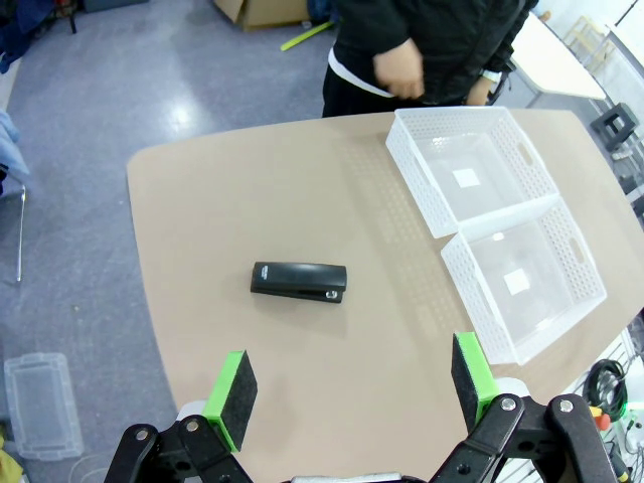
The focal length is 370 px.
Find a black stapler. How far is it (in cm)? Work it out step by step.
Location: (298, 281)
Edge pixels: (252, 276), (346, 285)
Size in the image = √((346 - 252)² + (285 - 276)²) = 94 px
Real size ≈ 11.2 cm
Depth = focal length × real size / size in the image = 370 × 11.2 / 94 = 44.1 cm
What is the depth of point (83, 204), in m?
1.332
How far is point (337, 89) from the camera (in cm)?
81.2
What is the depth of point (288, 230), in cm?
50.4
